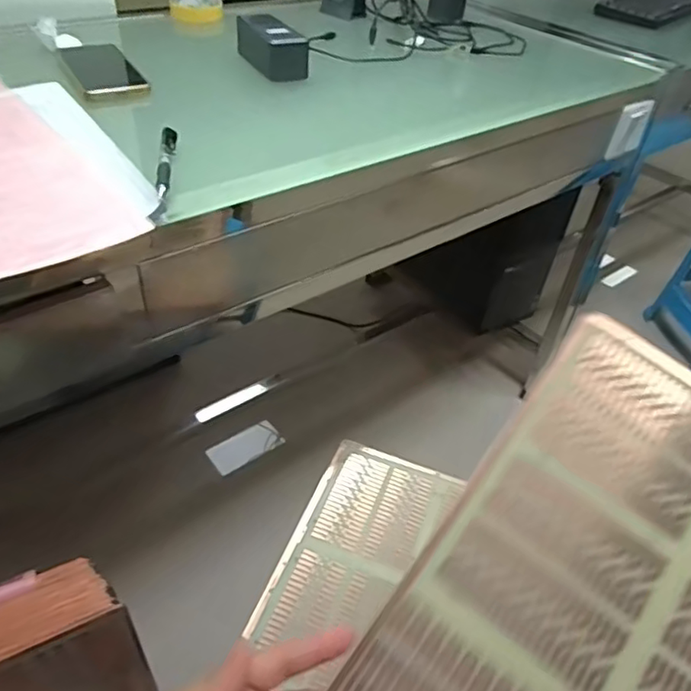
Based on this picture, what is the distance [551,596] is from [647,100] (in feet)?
2.914

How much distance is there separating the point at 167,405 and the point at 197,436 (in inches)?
3.48

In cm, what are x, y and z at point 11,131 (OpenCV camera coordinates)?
(-32.1, -20.6, 57.4)

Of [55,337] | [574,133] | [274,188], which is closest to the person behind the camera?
[55,337]

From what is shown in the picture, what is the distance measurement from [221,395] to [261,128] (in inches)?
27.49

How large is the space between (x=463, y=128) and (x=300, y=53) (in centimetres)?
23.2

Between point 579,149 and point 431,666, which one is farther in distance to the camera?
point 579,149

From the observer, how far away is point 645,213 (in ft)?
6.841

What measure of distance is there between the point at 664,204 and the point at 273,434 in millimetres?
1634

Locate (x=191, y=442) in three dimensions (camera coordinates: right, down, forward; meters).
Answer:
(-0.314, 0.198, 1.217)

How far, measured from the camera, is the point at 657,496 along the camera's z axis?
36.3cm

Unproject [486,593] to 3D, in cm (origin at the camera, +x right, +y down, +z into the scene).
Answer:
(8.0, 14.1, 33.9)

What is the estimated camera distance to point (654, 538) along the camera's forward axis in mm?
353

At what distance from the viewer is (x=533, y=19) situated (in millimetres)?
1484

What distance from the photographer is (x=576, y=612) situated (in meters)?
0.334

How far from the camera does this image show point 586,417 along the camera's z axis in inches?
15.08

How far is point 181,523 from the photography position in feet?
3.687

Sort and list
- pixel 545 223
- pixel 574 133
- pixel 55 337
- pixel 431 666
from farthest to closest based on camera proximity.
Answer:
pixel 545 223 → pixel 574 133 → pixel 55 337 → pixel 431 666

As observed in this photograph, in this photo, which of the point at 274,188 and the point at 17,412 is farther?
the point at 274,188

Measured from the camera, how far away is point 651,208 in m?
2.062

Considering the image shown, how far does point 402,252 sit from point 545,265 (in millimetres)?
700

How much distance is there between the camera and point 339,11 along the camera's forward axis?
1.056 meters
